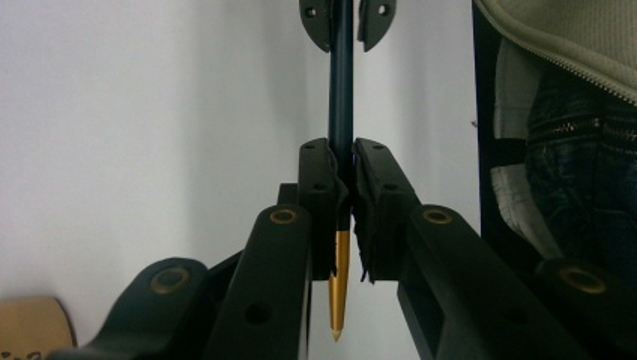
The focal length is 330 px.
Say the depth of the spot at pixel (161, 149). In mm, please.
187mm
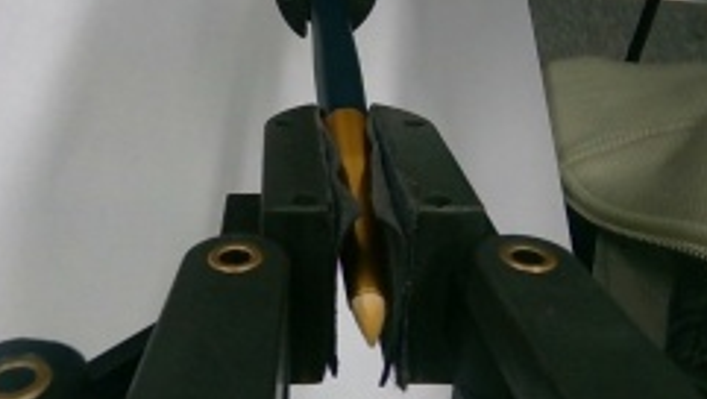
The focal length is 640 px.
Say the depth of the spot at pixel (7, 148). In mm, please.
205mm
